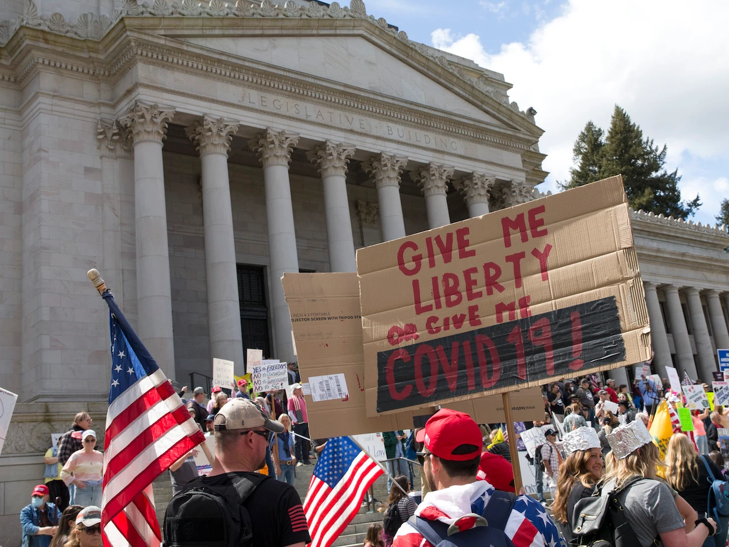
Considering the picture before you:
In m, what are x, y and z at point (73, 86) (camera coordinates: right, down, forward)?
(-8.71, -5.62, 24.65)

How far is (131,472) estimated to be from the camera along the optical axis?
4772 mm

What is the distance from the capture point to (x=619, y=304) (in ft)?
19.1

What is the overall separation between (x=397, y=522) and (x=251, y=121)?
21.0 m

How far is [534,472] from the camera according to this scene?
55.0ft

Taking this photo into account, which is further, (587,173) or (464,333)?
(587,173)

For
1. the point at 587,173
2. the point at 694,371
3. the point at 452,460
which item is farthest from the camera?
the point at 587,173

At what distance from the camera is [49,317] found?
22.2 meters

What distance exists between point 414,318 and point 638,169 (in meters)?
65.3

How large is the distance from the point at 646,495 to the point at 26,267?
21790 mm

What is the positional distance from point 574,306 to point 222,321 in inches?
724

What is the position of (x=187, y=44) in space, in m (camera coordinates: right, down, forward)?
(-5.35, -6.92, 24.69)

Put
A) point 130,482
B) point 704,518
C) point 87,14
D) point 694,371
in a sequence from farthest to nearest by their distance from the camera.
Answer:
1. point 694,371
2. point 87,14
3. point 704,518
4. point 130,482

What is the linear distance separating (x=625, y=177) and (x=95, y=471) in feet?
204

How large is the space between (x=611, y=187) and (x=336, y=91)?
22.8 m

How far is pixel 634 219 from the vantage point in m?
42.5

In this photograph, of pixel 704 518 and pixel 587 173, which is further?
pixel 587 173

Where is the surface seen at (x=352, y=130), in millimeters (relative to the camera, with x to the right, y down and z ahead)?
(-405, -5030, 28456)

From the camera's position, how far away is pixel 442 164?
30904 millimetres

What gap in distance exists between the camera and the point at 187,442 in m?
4.79

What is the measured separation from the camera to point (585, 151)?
70597 mm

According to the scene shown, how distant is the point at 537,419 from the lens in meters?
7.88

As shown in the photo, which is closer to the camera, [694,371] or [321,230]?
[321,230]
